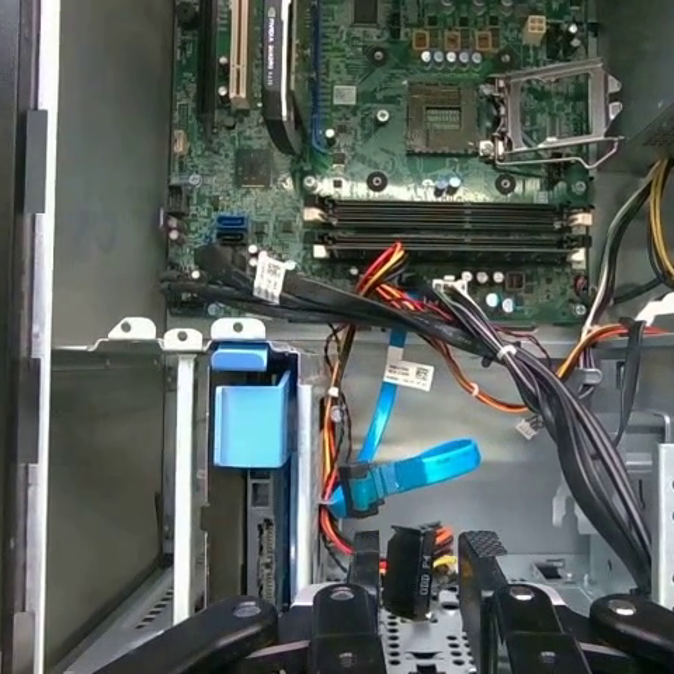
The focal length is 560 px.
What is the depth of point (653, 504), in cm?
18.0
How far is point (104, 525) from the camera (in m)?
0.249
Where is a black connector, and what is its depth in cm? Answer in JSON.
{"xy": [410, 572], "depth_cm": 15.8}
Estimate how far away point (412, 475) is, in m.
0.219
